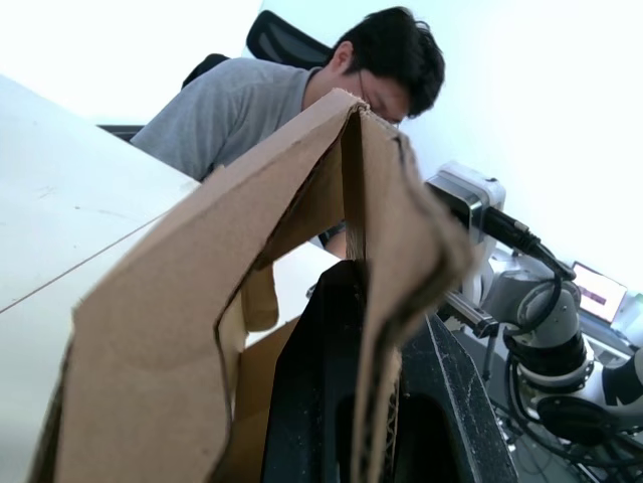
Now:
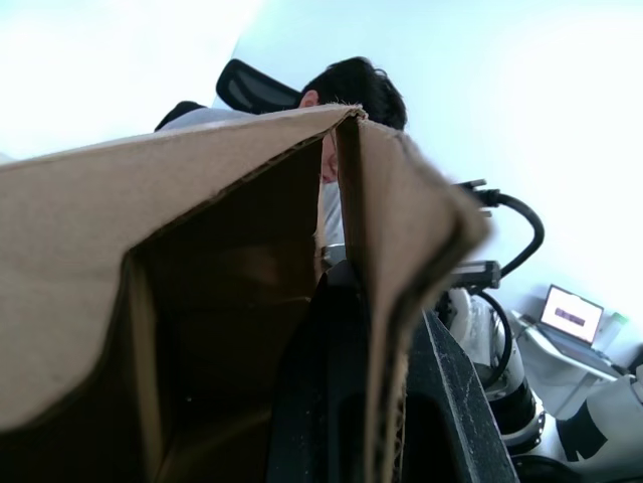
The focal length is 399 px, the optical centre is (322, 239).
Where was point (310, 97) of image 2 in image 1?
[345, 48]
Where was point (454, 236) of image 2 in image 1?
on the gripper
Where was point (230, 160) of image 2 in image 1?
moved
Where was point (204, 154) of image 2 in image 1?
moved
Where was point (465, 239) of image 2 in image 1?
on the gripper
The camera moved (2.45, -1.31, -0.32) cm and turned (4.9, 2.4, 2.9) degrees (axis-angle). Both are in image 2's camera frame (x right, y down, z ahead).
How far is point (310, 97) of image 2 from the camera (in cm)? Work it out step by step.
Match in image 1: (345, 48)
Lens distortion: small
Corrected for the turn = (345, 48) rotated by (-4.9, -2.4, -2.9) degrees = (319, 88)
Parallax in x = 319 − 310 = 9 px, too small to triangulate
Depth by eye ≈ 92.6 cm
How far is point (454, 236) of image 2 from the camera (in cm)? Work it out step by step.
Match in image 1: it moves with the camera, so can't triangulate
Depth by eye ≈ 4.6 cm
